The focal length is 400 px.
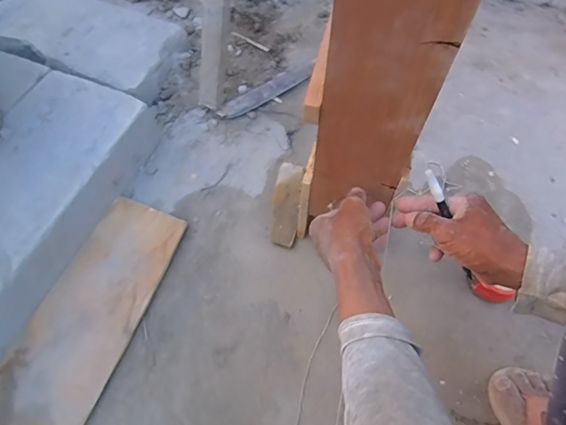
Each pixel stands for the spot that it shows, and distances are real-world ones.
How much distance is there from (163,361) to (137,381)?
4.2 cm

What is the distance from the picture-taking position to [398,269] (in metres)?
0.643

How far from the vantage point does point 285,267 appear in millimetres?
650

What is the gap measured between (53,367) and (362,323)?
0.466m

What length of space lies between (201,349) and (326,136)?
35.7 centimetres

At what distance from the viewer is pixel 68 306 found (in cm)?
60.8

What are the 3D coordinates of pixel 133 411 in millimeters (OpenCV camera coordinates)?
(-202, 270, 548)

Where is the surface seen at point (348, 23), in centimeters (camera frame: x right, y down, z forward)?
(5.3, -15.1, 32.1)

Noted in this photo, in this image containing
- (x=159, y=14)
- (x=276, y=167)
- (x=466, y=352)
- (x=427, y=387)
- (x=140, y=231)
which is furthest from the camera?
(x=159, y=14)

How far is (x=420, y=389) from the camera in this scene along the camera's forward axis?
29.3 centimetres

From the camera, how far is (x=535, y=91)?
87.3cm

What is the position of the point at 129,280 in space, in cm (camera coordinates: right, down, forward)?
(-23.4, 10.4, 62.1)

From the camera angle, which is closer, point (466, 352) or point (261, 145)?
point (466, 352)

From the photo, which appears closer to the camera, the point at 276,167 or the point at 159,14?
the point at 276,167

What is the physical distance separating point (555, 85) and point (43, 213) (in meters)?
1.050

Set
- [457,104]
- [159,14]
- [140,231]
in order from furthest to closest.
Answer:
[159,14]
[457,104]
[140,231]

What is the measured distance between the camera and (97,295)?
2.015 feet

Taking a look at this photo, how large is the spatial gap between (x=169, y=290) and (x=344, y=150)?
0.354m

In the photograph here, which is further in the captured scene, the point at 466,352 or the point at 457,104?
the point at 457,104

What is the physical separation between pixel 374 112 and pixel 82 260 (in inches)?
20.18

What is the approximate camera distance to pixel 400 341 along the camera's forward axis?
32.6 cm

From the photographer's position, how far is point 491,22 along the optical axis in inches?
38.92

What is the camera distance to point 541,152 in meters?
0.786
